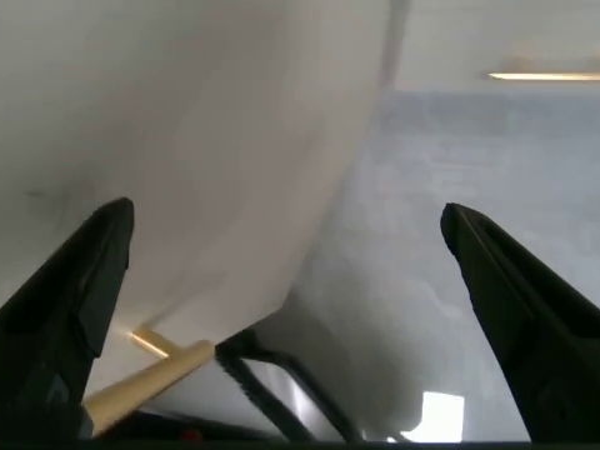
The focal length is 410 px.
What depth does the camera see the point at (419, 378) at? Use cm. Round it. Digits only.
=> 70
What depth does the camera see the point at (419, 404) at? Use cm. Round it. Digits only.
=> 70
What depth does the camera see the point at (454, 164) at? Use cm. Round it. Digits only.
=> 73
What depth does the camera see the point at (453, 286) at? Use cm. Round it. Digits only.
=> 71
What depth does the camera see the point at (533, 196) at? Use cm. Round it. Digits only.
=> 71
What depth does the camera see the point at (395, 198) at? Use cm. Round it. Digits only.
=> 74
